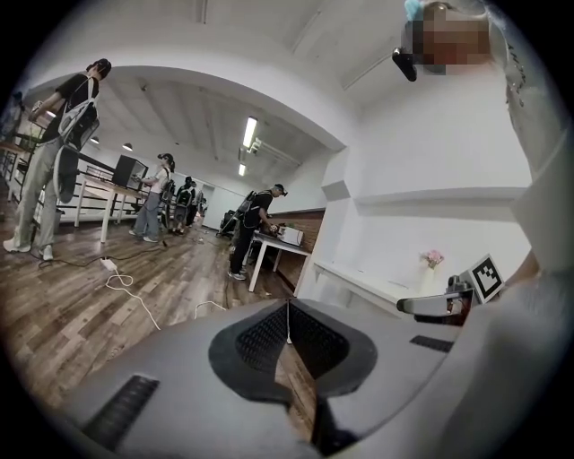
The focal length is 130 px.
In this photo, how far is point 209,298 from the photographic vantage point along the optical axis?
1197 mm

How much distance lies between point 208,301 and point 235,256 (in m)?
0.926

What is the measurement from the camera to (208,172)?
4.870 meters

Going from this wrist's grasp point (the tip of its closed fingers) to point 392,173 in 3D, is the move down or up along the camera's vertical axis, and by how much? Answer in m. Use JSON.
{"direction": "up", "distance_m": 0.582}

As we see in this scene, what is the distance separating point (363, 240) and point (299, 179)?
238.1cm

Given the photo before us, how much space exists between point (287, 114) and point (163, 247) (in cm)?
277.2

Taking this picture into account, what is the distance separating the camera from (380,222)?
3.853 ft

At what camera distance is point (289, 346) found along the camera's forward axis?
91.6 cm

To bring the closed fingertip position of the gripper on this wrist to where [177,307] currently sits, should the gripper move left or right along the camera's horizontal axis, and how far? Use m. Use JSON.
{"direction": "left", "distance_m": 0.948}

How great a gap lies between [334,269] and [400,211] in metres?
0.870

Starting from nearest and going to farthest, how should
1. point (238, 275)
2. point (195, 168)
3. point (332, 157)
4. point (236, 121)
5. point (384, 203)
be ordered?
1. point (384, 203)
2. point (332, 157)
3. point (238, 275)
4. point (236, 121)
5. point (195, 168)

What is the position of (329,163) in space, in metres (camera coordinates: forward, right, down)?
(1.717, 0.569, -0.924)

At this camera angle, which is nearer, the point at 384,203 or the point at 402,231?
the point at 402,231

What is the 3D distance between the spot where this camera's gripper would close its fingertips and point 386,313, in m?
1.191

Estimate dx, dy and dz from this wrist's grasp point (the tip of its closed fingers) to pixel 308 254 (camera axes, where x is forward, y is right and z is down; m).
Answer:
(1.873, 0.285, 0.306)

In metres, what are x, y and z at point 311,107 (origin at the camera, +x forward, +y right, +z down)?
(1.235, 0.269, -1.432)

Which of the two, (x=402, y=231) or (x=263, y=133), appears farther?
(x=263, y=133)

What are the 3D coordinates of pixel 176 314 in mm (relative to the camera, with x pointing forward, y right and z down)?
(786, -894, 672)

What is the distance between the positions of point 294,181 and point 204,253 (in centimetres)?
274.5

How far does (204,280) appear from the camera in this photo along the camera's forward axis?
1521 mm

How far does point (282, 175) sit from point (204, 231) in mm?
3712

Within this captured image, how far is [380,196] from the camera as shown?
44.15 inches

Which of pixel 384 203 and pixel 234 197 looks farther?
pixel 234 197

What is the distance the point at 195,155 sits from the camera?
4.566 meters

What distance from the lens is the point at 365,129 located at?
145.9 centimetres

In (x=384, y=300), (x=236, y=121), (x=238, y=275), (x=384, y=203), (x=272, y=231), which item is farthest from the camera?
(x=236, y=121)

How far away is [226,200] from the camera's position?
5255 mm
